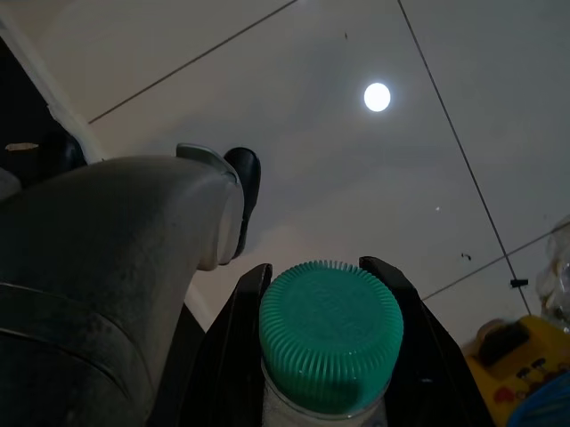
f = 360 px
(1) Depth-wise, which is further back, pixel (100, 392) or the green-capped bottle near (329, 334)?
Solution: Pixel (100, 392), it's more distant.
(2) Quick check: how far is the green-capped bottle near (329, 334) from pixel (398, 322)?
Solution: My estimate is 1.4 centimeters.
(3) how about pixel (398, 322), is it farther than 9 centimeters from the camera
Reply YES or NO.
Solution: NO
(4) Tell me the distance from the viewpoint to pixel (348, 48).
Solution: It's 58.4 centimeters away.
